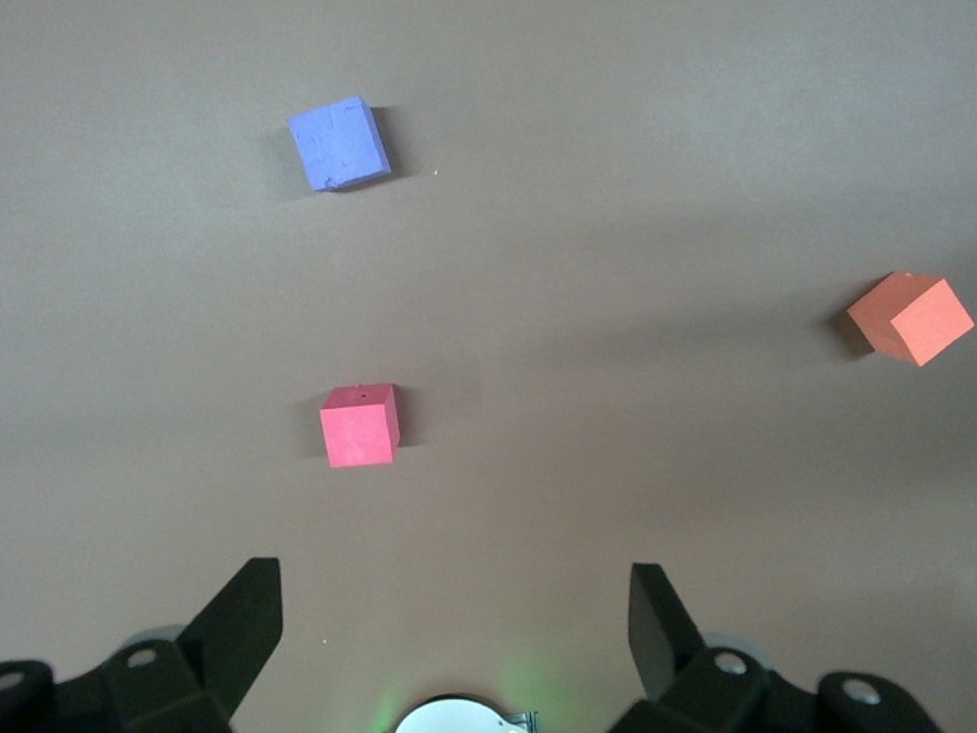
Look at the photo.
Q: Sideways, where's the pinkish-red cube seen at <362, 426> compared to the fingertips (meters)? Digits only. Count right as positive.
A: -0.110
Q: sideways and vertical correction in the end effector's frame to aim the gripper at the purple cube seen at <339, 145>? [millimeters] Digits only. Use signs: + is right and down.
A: [-114, -217]
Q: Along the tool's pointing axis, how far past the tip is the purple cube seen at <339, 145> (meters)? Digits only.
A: 0.331
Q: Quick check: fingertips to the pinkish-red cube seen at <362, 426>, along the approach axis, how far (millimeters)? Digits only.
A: 379
